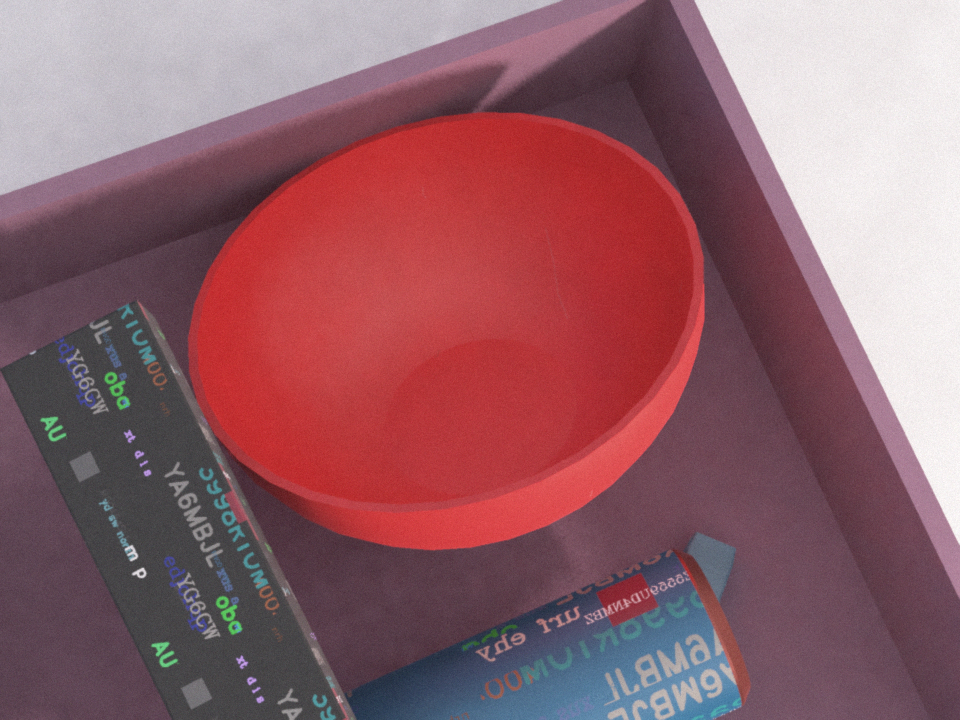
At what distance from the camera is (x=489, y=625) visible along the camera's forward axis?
2.402 ft

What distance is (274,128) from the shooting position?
2.303 ft

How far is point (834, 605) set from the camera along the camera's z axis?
29.40 inches

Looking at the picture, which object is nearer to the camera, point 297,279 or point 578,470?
point 578,470

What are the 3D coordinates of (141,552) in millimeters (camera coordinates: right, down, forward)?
(-96, 55, 631)

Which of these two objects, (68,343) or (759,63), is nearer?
(68,343)

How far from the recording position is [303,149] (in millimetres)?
729

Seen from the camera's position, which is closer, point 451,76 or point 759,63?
point 451,76

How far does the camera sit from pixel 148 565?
2.068 ft

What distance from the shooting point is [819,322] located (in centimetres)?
70.4

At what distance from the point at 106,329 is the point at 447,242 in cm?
15.7

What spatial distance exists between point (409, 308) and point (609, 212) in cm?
7.8

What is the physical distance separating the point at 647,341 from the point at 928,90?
17.1 cm

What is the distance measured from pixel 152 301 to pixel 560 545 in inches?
6.33

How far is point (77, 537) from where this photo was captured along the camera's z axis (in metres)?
0.726

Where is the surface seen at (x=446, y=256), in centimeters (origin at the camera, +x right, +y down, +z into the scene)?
(-1.1, -3.5, 76.0)

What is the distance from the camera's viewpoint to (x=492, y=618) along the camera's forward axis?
28.86 inches
